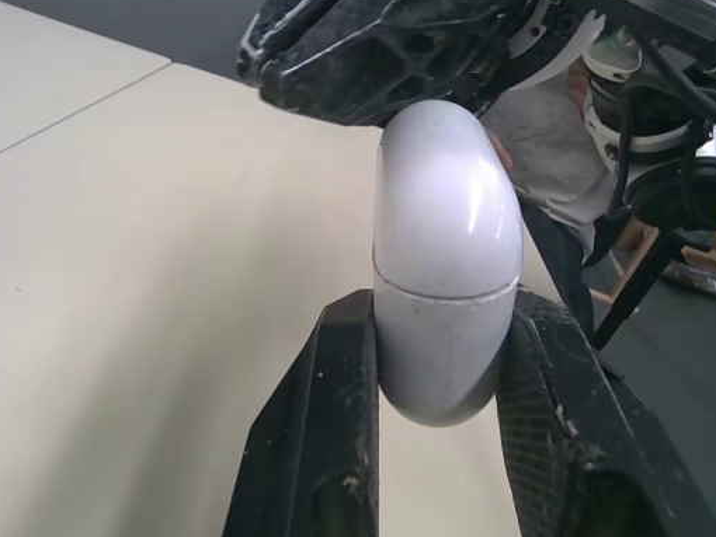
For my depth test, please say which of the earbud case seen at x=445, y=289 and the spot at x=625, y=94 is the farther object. It's the spot at x=625, y=94.
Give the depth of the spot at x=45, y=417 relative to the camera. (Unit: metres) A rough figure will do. About 0.20 m from the camera.
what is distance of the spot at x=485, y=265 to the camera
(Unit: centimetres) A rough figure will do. 7 cm.
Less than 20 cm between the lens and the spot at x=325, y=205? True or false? false
